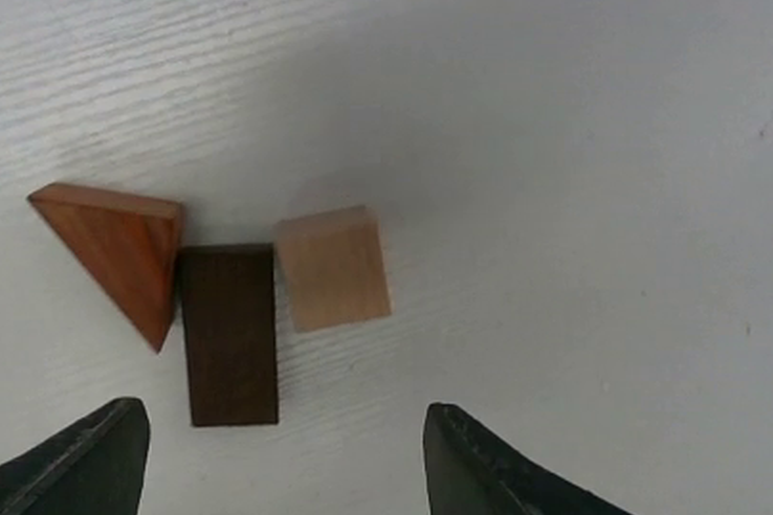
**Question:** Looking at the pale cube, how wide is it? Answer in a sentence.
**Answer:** My estimate is 30mm.

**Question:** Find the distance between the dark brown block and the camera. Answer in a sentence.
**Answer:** It's roughly 239mm from the lens.

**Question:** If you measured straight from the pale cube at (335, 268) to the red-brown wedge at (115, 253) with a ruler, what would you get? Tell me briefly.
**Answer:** About 63mm.

